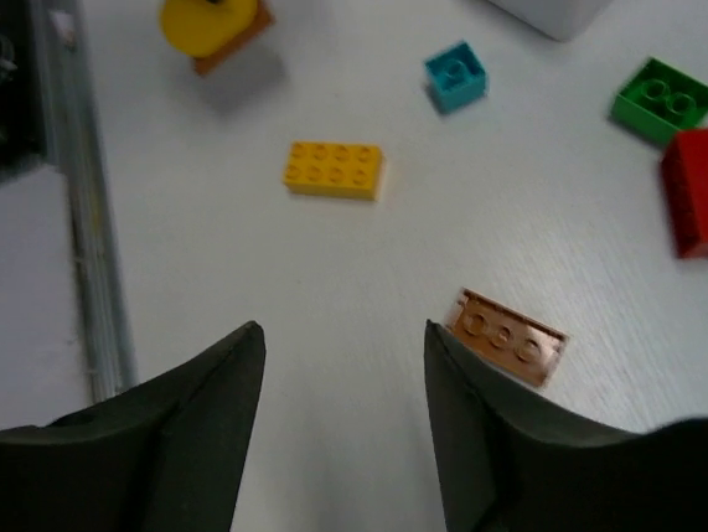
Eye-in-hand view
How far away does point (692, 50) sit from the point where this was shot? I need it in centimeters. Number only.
29.9
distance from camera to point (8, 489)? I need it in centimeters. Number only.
4.8
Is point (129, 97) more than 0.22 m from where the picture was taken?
yes
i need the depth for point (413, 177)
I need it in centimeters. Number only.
32.9
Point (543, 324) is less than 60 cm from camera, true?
yes
